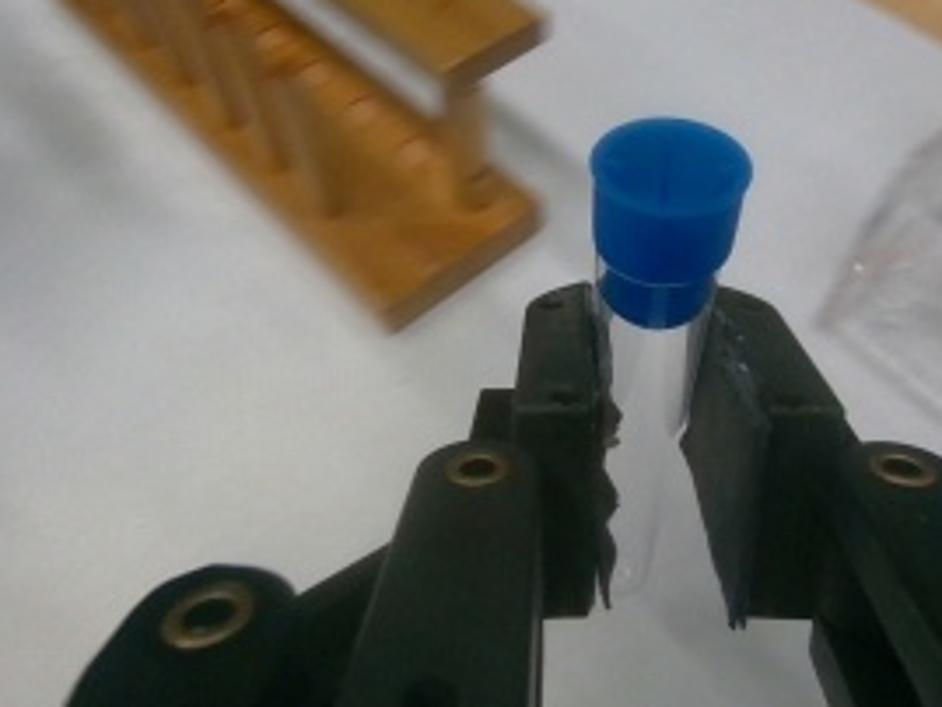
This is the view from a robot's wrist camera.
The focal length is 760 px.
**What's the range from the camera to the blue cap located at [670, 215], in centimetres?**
Around 6.5 cm

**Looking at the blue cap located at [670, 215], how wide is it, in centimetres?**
Around 1.3 cm

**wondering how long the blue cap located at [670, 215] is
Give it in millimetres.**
Around 20 mm

